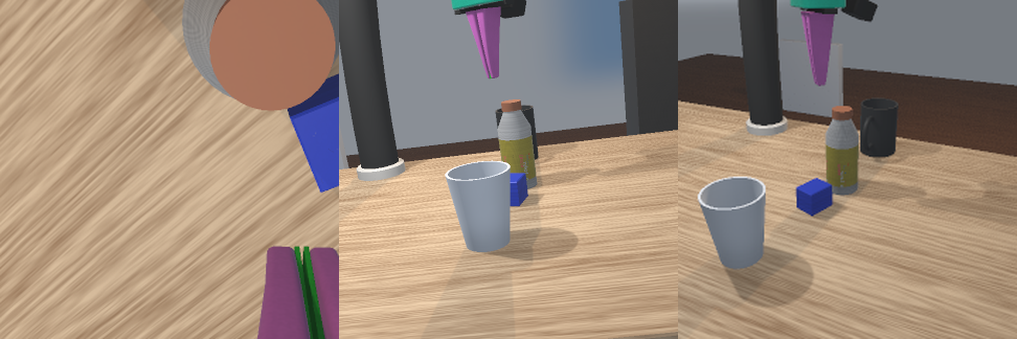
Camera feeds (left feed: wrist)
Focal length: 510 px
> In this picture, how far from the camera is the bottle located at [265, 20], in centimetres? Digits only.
11.8
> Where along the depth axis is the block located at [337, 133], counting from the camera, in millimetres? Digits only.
225
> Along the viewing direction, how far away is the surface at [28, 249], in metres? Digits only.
0.316
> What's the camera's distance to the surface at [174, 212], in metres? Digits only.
0.294
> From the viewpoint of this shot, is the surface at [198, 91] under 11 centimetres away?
No
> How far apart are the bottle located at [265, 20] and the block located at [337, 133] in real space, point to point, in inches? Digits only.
4.8
